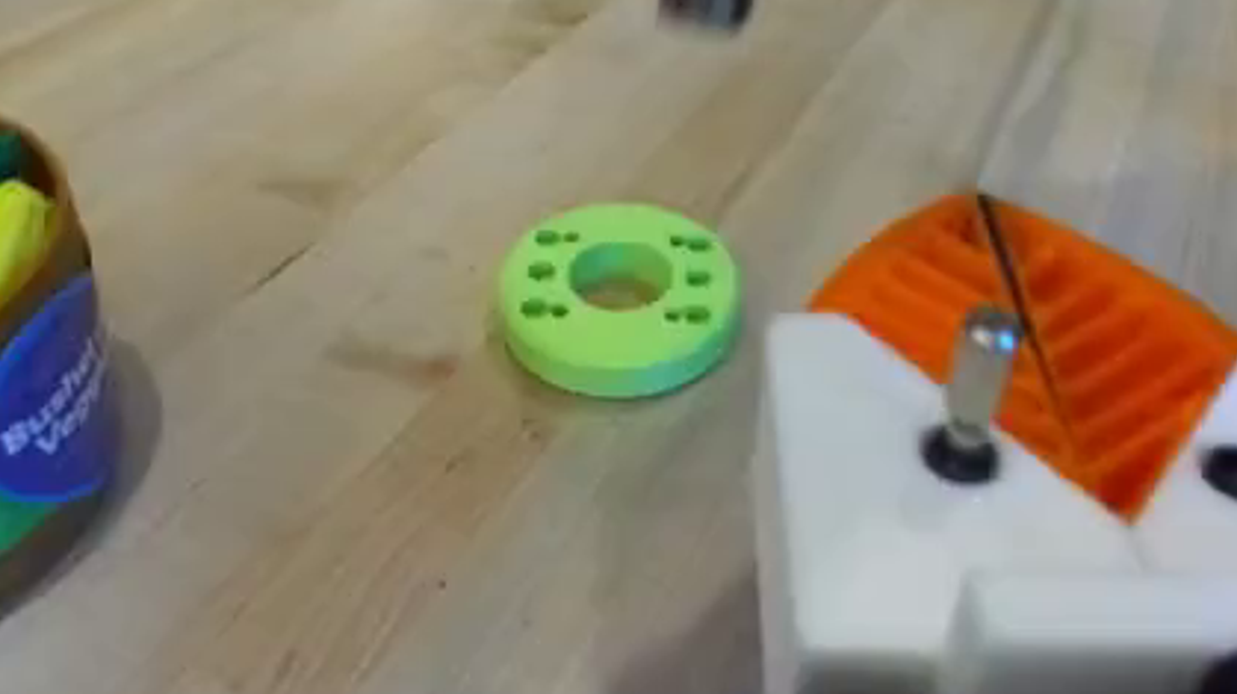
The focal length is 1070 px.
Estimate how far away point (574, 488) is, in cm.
34.3
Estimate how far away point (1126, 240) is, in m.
0.46
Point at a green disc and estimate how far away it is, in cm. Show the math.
Position in the image: (621, 287)
Edge pixels: (500, 301), (739, 301)
Span in the image = 739 - 500 = 239 px
Physical span ≈ 8.5 cm
Distance from the camera = focal length * physical span / span in the image = 1070 * 8.5 / 239 = 38.1 cm
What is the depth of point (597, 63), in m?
0.55
